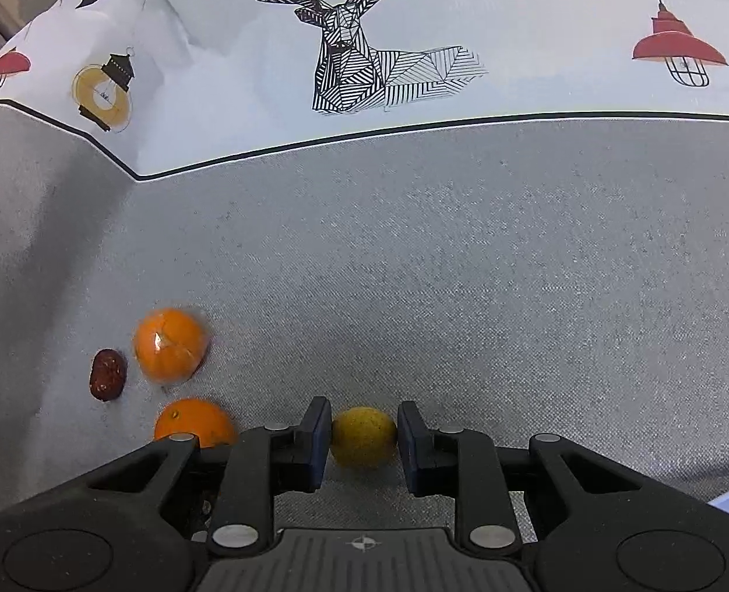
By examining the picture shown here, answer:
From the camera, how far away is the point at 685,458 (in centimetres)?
12.6

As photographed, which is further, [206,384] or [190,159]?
[190,159]

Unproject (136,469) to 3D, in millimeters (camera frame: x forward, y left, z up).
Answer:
(75, 47, -35)

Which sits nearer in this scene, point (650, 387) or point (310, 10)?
point (650, 387)

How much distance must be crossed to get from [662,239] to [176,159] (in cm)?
33.5

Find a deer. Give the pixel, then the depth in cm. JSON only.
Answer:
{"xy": [358, 46], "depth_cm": 29.5}

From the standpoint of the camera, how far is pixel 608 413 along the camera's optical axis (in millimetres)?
148

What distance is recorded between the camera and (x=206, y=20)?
327mm

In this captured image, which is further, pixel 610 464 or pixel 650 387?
pixel 650 387

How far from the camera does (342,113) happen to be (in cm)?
28.2

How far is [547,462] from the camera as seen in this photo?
3.08 inches

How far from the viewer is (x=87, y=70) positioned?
0.853ft

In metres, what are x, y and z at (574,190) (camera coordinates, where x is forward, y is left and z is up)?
(0.202, -0.108, 0.055)

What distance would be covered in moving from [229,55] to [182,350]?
0.283m

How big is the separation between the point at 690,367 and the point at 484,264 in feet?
0.349

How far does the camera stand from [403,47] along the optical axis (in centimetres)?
28.5

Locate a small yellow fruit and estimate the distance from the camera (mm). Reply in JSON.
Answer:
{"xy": [363, 437], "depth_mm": 128}

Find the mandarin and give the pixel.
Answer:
[194, 423]

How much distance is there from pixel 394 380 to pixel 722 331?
0.495ft

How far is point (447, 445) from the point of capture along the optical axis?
9.7cm
